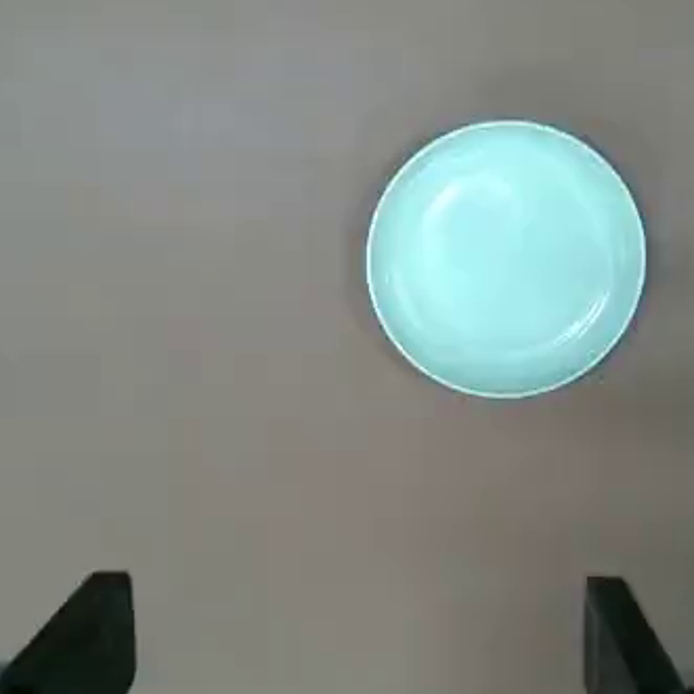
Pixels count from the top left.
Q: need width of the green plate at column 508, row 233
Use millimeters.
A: About 201 mm
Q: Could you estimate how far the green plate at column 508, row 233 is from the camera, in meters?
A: About 0.601 m
